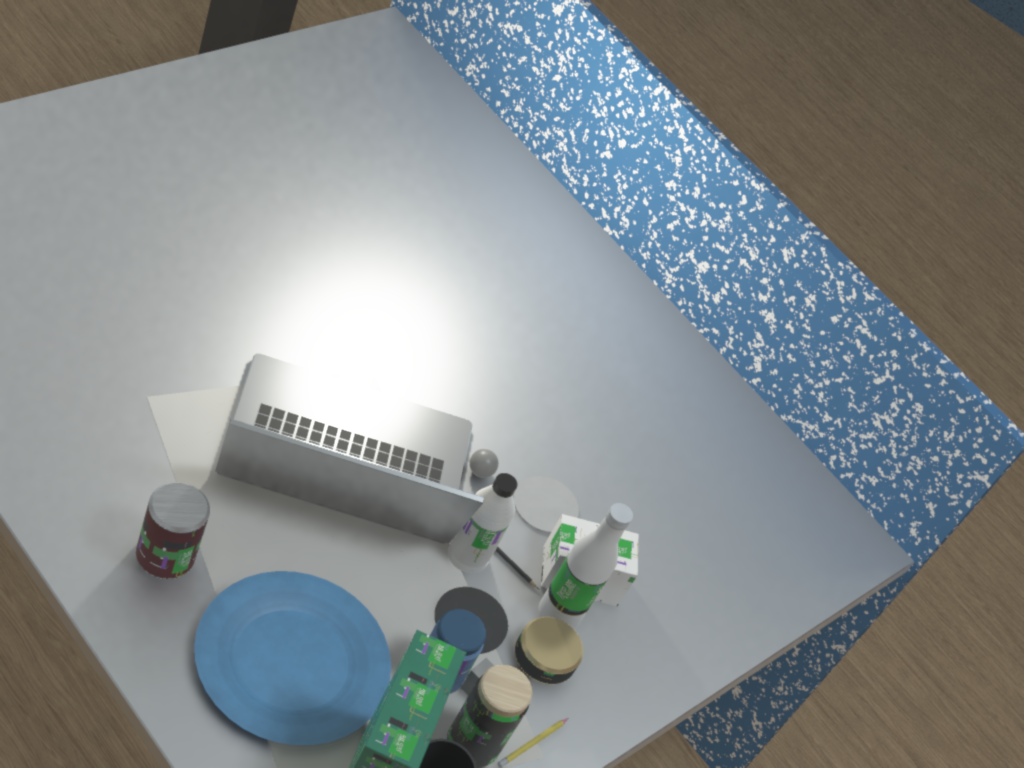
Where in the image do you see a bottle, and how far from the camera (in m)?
(485, 526), 2.163 m

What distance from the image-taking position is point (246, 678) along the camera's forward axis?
6.652 feet

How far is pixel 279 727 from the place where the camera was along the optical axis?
78.38 inches

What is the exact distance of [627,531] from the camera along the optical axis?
2270mm

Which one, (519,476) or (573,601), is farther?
(519,476)

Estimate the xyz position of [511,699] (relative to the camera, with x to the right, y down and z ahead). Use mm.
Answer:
(-1, 368, 1964)

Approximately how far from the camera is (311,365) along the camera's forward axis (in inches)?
93.91

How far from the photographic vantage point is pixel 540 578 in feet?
7.451

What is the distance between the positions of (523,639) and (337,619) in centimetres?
23.9

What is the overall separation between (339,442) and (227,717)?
448mm

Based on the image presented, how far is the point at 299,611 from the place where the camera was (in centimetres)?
211.2

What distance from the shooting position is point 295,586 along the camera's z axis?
6.970ft

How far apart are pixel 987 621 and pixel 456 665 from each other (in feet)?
6.340

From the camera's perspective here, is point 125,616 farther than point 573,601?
No

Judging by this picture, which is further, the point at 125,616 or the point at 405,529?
the point at 405,529

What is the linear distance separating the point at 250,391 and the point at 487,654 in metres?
0.489

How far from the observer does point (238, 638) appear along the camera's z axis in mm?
2059

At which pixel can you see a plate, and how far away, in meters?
(292,658), 2.065 meters

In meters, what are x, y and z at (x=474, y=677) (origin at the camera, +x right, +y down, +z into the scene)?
(-0.046, 0.364, 2.090)
